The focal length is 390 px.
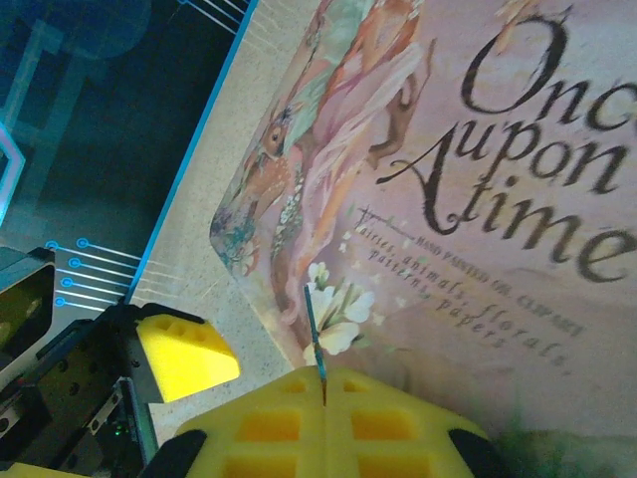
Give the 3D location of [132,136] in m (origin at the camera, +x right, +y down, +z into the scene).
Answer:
(-0.312, -0.177, 0.645)

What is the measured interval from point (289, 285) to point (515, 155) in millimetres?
87

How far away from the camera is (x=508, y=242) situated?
86 mm

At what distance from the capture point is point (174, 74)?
0.650m

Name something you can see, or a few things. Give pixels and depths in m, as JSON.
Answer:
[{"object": "key", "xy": [315, 332], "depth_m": 0.122}, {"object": "painted lettering", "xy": [538, 148], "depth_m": 0.087}]

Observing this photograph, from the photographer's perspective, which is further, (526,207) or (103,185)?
(103,185)

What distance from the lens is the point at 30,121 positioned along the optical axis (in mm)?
571

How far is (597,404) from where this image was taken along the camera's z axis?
6.5cm

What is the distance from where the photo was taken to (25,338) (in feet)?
0.573

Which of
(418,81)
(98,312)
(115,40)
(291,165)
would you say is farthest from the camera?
(98,312)

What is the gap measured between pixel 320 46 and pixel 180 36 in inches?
22.18

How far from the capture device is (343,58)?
0.544 feet

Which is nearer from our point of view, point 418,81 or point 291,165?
point 418,81

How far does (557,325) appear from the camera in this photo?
0.240 feet

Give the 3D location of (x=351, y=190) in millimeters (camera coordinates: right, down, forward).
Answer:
(11, -18, 136)

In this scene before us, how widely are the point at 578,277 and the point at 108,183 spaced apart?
710mm

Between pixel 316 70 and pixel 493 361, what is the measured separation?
0.496 feet

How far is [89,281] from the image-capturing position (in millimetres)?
677
